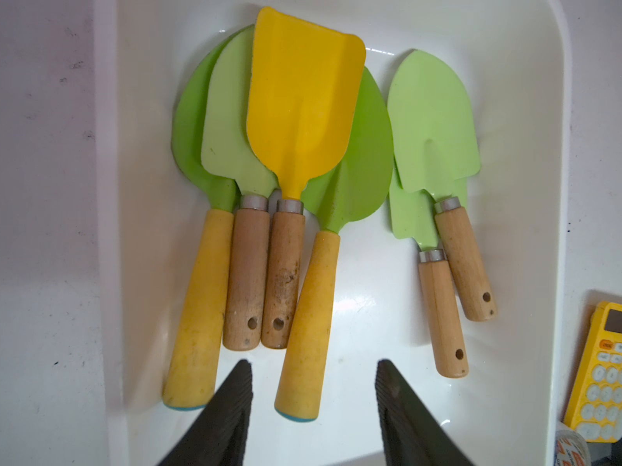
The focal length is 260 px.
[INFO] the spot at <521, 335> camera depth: 180 millimetres
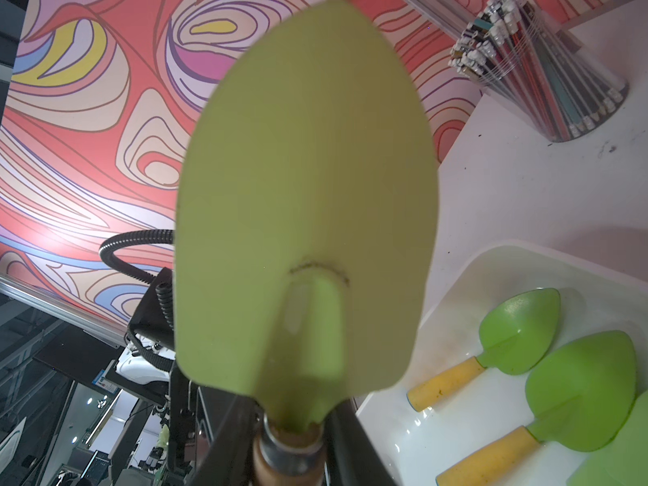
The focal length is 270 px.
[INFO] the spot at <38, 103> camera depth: 525 millimetres
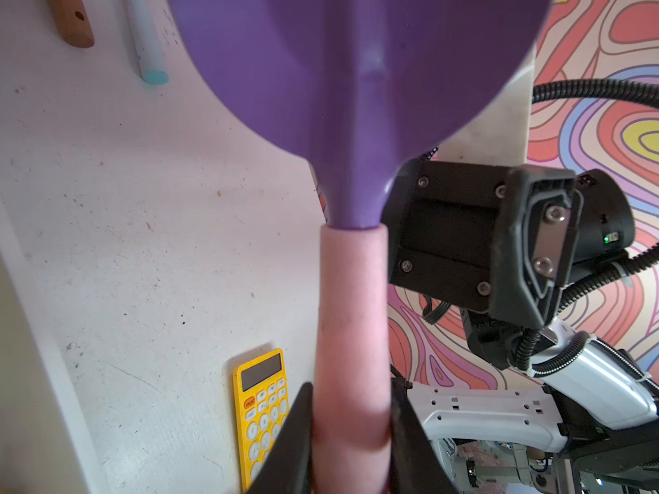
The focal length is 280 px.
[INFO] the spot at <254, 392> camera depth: 326 millimetres
